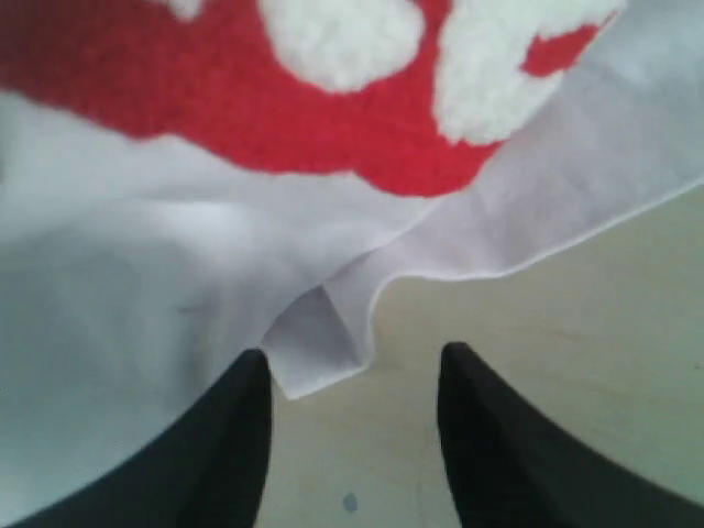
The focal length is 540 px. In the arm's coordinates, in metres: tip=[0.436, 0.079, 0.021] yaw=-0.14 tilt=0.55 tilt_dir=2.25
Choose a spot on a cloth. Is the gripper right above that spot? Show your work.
Cloth: pixel (287, 257)
Spot straight below the gripper: (384, 377)
Gap right in the image ≈ -0.020 m
Gap up in the image ≈ 0.029 m
Image right, in the arm's axes = (cos(yaw), sin(yaw)) = (cos(-0.14), sin(-0.14)) = (0.990, -0.140)
Image up, in the arm's axes = (-sin(yaw), cos(yaw)) = (0.140, 0.990)
Move = gap right · image right + gap up · image up = -0.020 · (0.990, -0.140) + 0.029 · (0.140, 0.990) = (-0.016, 0.032) m
Target = tip + move = (0.436, 0.079) + (-0.016, 0.032) = (0.420, 0.111) m
Length of the move = √((-0.016)² + 0.032²) = 0.036 m
Lined up (within 0.02 m)? 0.036 ≥ 0.02, so no
